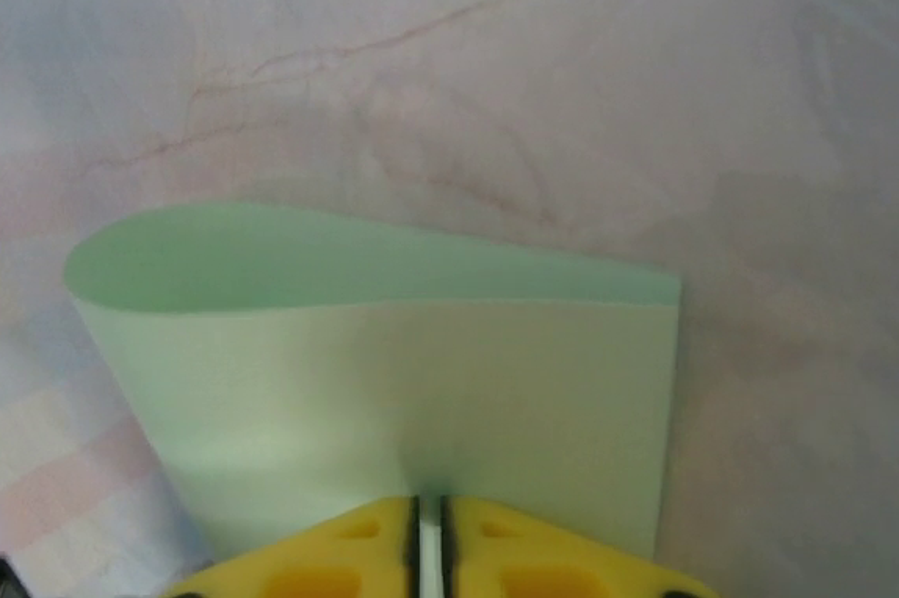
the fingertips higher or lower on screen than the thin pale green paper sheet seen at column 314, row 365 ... Lower
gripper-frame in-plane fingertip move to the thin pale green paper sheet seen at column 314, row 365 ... Left: 1.6cm and up: 2.6cm
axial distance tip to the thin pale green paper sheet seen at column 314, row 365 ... 0.5cm
